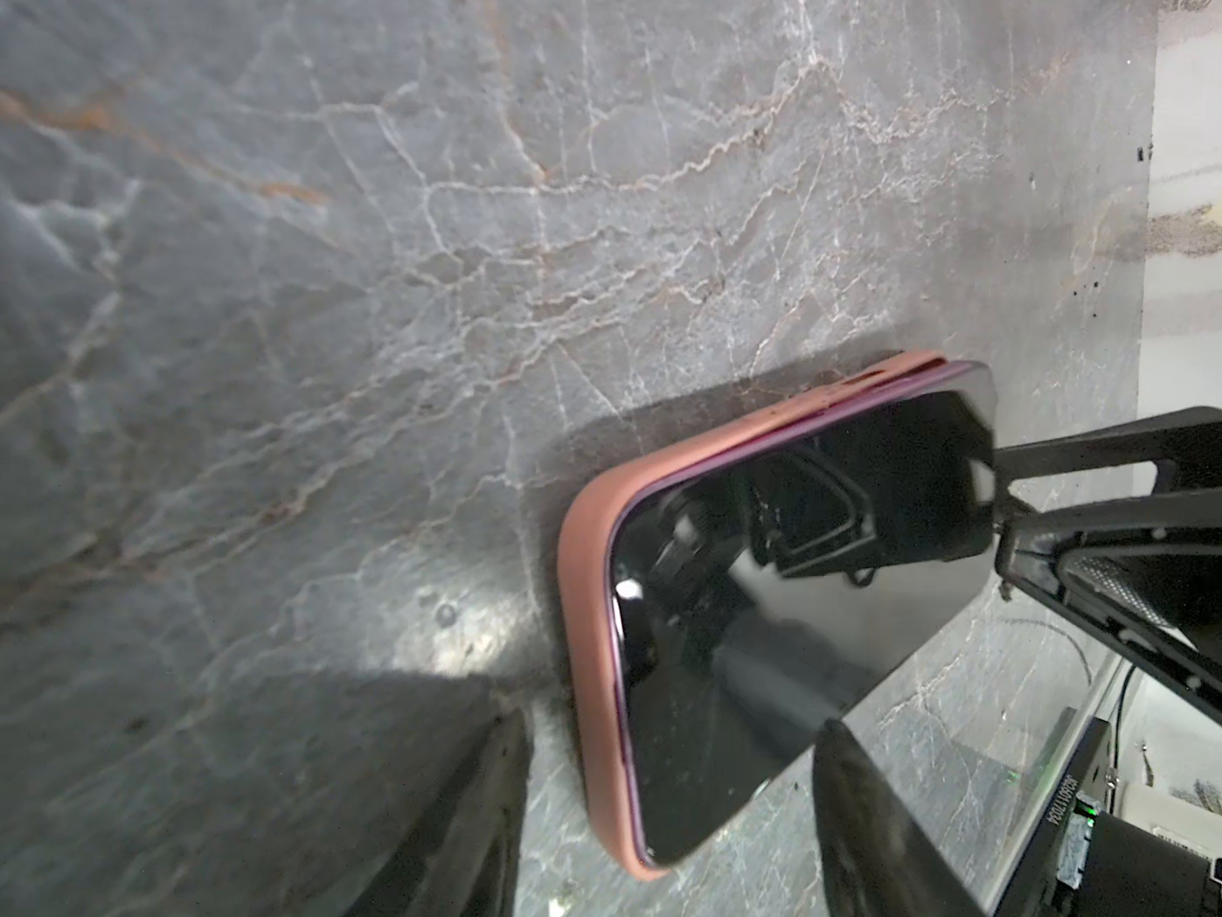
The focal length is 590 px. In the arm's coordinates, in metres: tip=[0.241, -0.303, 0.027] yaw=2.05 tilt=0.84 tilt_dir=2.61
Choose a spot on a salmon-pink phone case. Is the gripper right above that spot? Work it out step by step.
Salmon-pink phone case: pixel (583, 600)
Spot straight below the gripper: (627, 727)
Gap right in the image: about -0.007 m
Gap up in the image: about 0.021 m
Image right, in the arm's axes = (cos(yaw), sin(yaw)) = (cos(2.05), sin(2.05)) = (-0.461, 0.887)
Image up, in the arm's axes = (-sin(yaw), cos(yaw)) = (-0.887, -0.461)
Move = gap right * image right + gap up * image up = -0.007 * (-0.461, 0.887) + 0.021 * (-0.887, -0.461) = (-0.015, -0.016) m
New position = tip + move = (0.241, -0.303) + (-0.015, -0.016) = (0.226, -0.319) m
Distance to move = sqrt((-0.015)^2 + (-0.016)^2) = 0.022 m
Lined up (within 0.02 m)? 0.022 >= 0.02, so no
